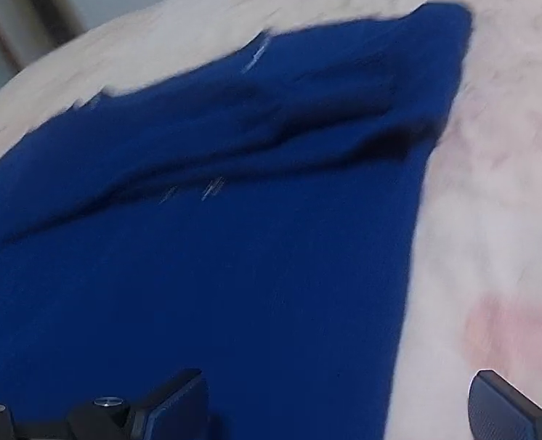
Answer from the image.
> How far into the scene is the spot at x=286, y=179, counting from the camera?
271 mm
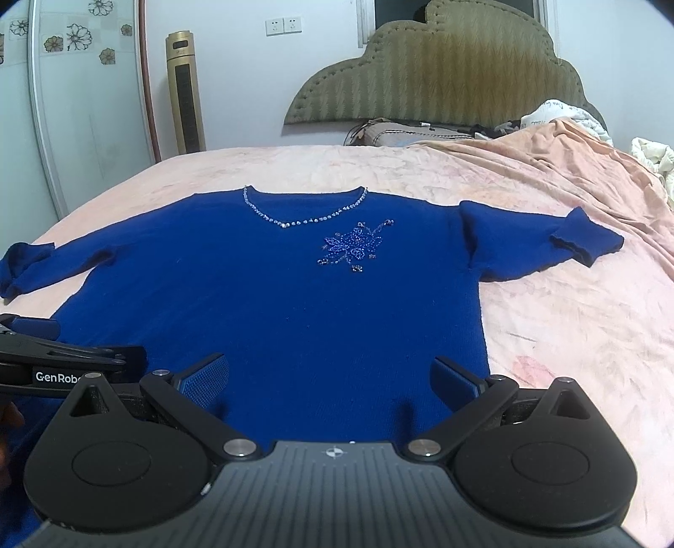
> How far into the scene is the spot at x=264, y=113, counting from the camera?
1372 mm
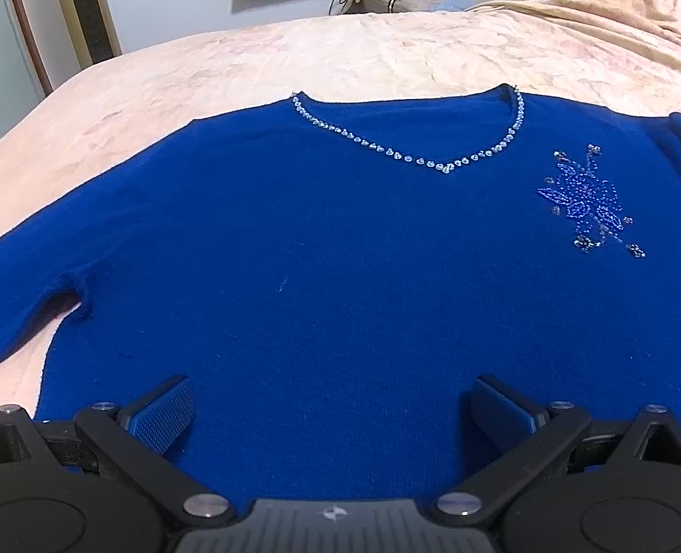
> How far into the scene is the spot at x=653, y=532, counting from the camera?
44 mm
